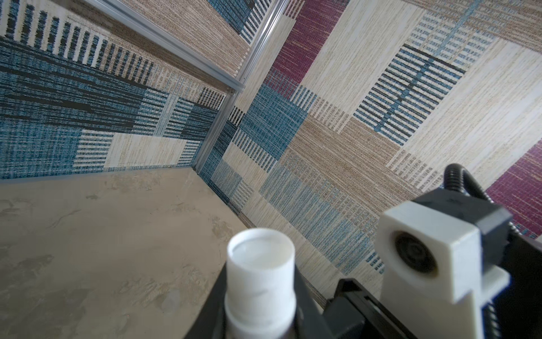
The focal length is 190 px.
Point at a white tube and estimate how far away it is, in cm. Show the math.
Location: (260, 294)
Edge pixels: (227, 283), (293, 283)
Span in the image = 293 − 227 = 66 px
Real span ≈ 2.2 cm
Distance from the camera = focal length × real span / span in the image = 190 × 2.2 / 66 = 6.3 cm
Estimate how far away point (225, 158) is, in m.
0.812
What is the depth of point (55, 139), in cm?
42.7
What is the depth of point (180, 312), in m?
0.367
